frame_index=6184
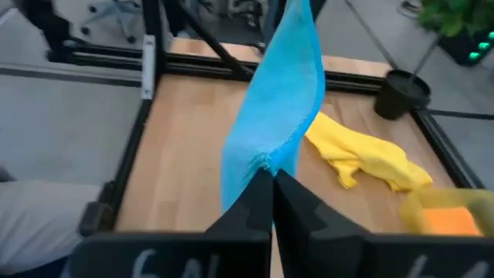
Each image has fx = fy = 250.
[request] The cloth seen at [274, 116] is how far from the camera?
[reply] About 0.127 m.
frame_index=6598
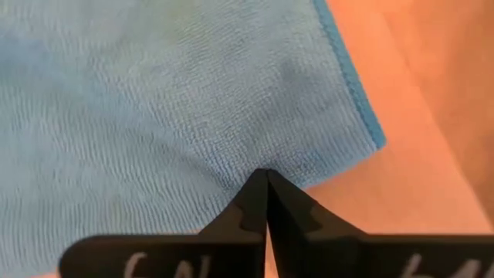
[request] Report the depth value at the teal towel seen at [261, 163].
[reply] 0.105 m or so.
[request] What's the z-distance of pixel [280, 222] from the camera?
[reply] Roughly 0.078 m.
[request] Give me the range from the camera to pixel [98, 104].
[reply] Pixel [98, 104] sits about 0.109 m away.
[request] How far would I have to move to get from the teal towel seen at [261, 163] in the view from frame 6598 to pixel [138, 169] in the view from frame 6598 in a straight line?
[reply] The distance is about 0.054 m.
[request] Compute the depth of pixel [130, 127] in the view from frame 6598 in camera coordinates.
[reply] Somewhere near 0.109 m.
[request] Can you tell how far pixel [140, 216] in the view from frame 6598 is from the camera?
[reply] 0.110 m or so.
